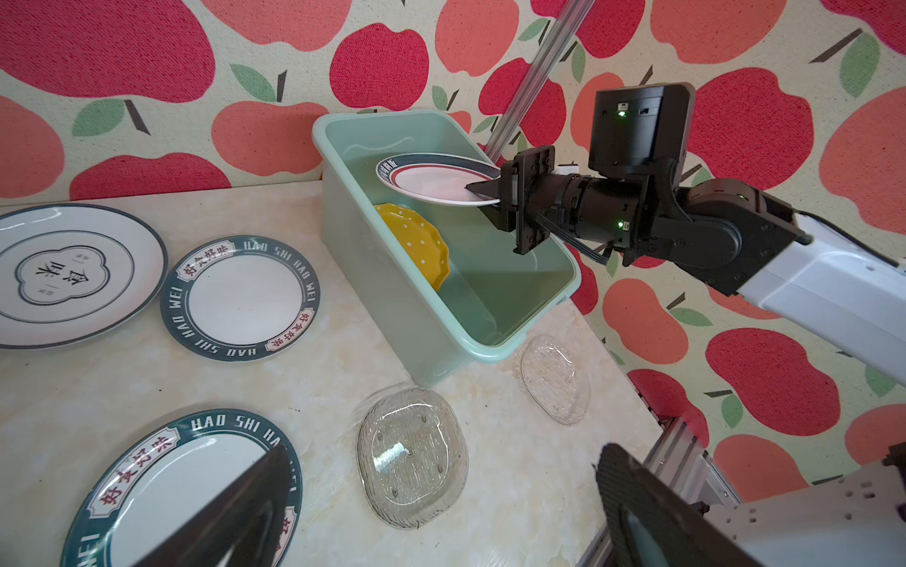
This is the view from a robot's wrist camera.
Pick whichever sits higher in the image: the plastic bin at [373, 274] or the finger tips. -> the plastic bin at [373, 274]
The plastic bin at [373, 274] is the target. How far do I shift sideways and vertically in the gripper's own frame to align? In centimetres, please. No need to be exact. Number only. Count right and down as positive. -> -10, 11
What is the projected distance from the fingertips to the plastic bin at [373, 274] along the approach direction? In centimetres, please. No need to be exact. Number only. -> 34
